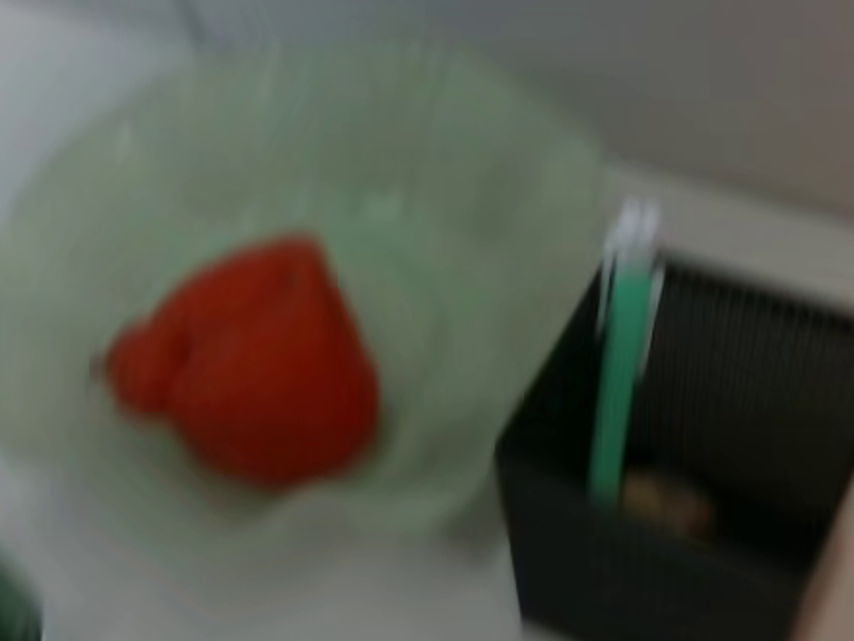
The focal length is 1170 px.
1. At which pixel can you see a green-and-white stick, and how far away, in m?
620,354, 0.294 m
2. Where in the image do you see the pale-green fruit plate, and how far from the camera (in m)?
299,142, 0.454 m
